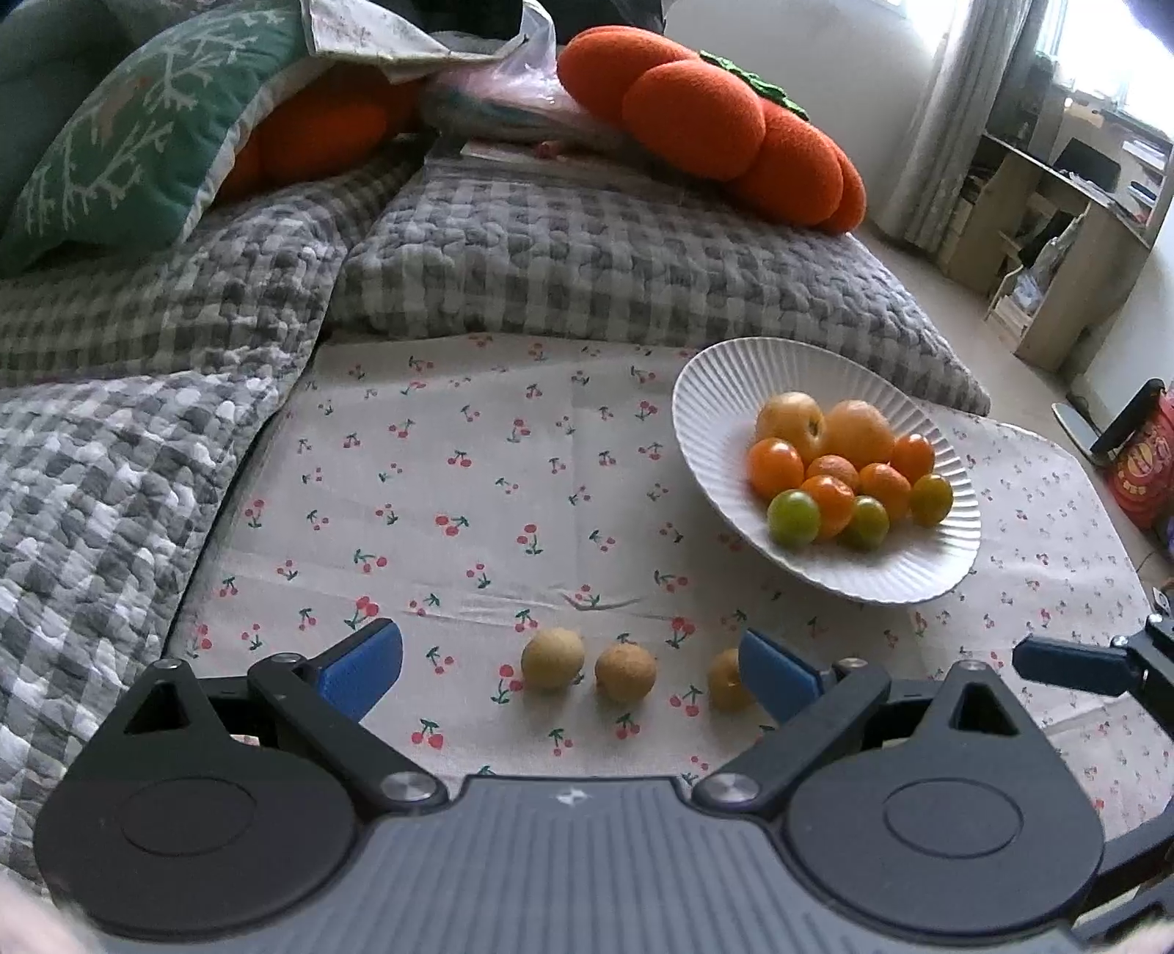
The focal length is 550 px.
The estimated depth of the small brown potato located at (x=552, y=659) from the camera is 225mm.
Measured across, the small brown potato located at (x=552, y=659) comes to 27mm.
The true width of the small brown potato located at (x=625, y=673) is 26mm.
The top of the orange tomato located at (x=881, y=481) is 49mm above the table.
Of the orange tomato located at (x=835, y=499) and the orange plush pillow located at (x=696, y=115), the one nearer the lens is the orange tomato.
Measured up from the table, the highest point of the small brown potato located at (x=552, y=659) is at 20mm.
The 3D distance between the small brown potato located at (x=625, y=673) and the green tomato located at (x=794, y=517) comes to 108mm.
